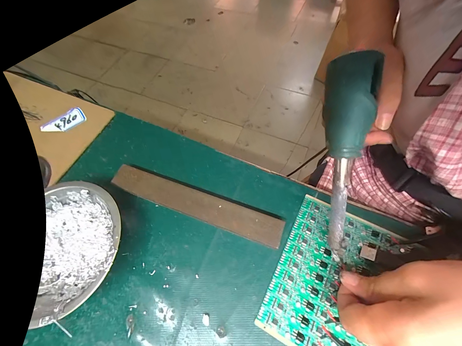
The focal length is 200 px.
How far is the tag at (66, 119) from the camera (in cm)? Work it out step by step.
Opposite edges: (41, 131), (81, 109)
Physical span across the view: about 6.7 cm
Apparent span = sqrt((81 - 41)^2 + (131 - 109)^2) = 46 px
Depth = focal length * physical span / apparent span = 200 * 6.7 / 46 = 29.1 cm
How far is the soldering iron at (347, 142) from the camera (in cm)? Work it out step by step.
Opposite edges: (364, 50), (335, 260)
Physical span across the view: about 19.3 cm
Apparent span = sqrt((364 - 335)^2 + (260 - 50)^2) = 212 px
Depth = focal length * physical span / apparent span = 200 * 19.3 / 212 = 18.2 cm
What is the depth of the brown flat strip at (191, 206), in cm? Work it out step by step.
Opposite edges: (115, 173), (282, 236)
Physical span across the view: about 20.6 cm
Apparent span = sqrt((282 - 115)^2 + (236 - 173)^2) = 178 px
Depth = focal length * physical span / apparent span = 200 * 20.6 / 178 = 23.1 cm
